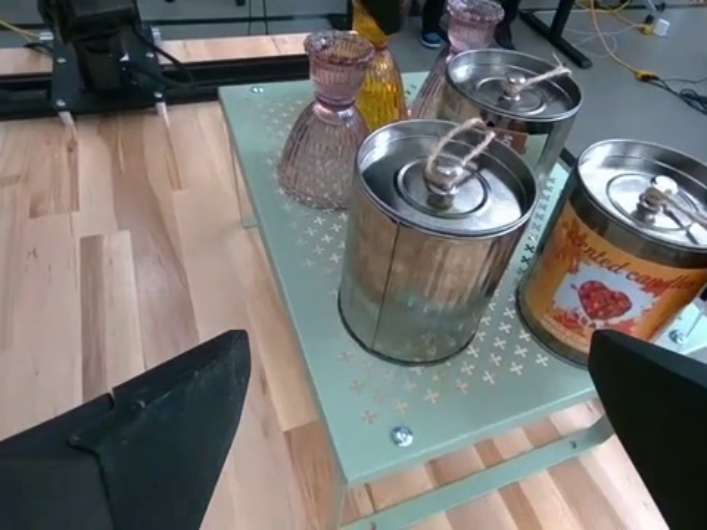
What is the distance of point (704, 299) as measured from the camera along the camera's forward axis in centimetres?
19.2

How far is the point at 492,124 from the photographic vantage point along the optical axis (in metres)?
0.214

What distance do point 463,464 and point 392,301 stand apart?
8.26 inches

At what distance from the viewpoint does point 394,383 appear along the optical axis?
225mm

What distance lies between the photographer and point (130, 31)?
59.4 cm

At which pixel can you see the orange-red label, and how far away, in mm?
[626, 258], 188 mm

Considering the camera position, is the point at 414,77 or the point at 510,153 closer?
the point at 510,153

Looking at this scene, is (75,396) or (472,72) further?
(75,396)

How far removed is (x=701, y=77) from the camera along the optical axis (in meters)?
2.847

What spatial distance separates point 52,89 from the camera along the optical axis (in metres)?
0.595

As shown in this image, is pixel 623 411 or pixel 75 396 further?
pixel 75 396

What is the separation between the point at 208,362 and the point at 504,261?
0.143 m

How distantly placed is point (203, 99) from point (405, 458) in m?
0.581

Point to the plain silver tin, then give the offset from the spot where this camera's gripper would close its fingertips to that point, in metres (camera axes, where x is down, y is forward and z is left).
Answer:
(435,243), offset (-0.027, 0.069, -0.013)

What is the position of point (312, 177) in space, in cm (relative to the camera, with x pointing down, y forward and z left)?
(-5.5, 30.0, 2.5)

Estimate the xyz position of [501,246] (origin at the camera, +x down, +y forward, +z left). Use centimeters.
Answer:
(-0.7, 18.4, -5.8)

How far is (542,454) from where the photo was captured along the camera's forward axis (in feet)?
1.178

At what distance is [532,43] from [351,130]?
3.209 m

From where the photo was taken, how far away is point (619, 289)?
0.651 feet
